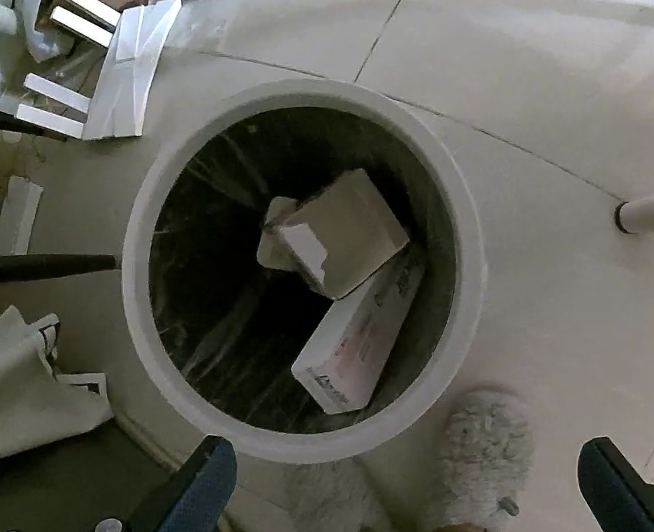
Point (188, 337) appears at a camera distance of 31.9cm.
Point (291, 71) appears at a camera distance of 54.1cm.
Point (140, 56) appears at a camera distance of 59.7cm.
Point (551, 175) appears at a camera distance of 44.4cm.
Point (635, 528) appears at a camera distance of 5.3cm.
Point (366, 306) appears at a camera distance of 30.4cm.
